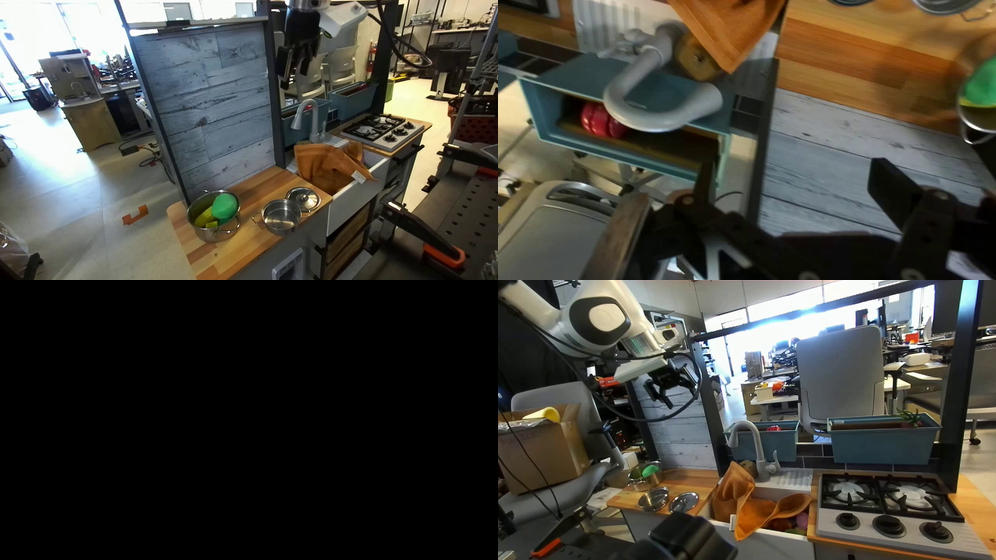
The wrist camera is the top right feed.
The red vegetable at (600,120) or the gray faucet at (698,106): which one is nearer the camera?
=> The gray faucet
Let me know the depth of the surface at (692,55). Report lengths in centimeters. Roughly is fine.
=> 41 cm
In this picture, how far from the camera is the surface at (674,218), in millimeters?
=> 112 mm
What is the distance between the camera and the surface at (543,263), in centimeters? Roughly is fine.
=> 84 cm
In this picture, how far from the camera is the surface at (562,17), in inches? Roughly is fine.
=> 18 in
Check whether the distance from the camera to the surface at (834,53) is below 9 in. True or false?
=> False
